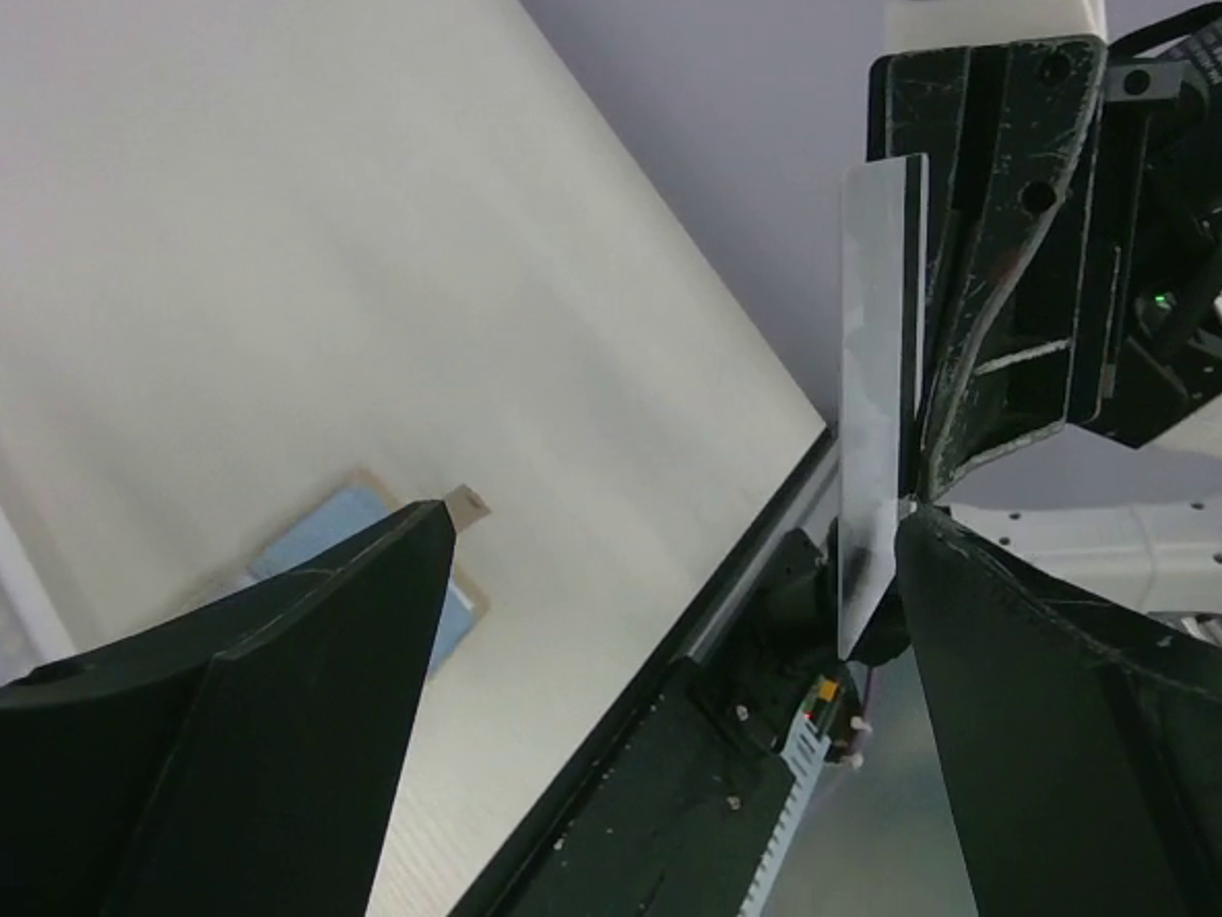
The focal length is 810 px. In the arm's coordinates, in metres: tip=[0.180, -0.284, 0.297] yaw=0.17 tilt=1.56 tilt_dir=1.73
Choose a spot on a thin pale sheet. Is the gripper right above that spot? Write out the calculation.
Thin pale sheet: at (325, 230)
Spot straight below the gripper: (218, 809)
Gap right in the image ≈ -0.050 m, ignoring height (the point only appears right of the landing spot because of the viewpoint)
Gap up in the image ≈ 0.315 m
Image right, in the arm's axes = (cos(yaw), sin(yaw)) = (cos(0.17), sin(0.17)) = (0.986, 0.169)
Image up, in the arm's axes = (-sin(yaw), cos(yaw)) = (-0.169, 0.986)
Move = gap right · image right + gap up · image up = -0.050 · (0.986, 0.169) + 0.315 · (-0.169, 0.986) = (-0.103, 0.302) m
New position = tip + move = (0.180, -0.284) + (-0.103, 0.302) = (0.077, 0.018) m
Length of the move = √((-0.103)² + 0.302²) = 0.319 m
Lined up (within 0.02 m)? 0.319 ≥ 0.02, so no
